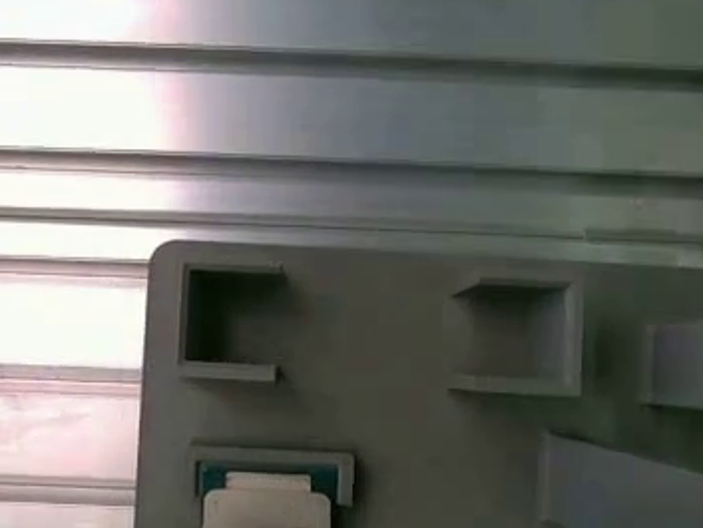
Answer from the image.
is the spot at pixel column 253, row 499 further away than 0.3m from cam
nope
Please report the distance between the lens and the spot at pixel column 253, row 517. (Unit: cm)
approximately 25.5cm
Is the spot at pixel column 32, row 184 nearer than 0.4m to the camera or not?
yep
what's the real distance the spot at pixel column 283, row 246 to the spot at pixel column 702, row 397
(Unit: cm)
approximately 14.5cm
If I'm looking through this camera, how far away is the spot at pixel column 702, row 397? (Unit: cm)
approximately 25.4cm
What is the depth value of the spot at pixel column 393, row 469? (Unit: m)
approximately 0.276m
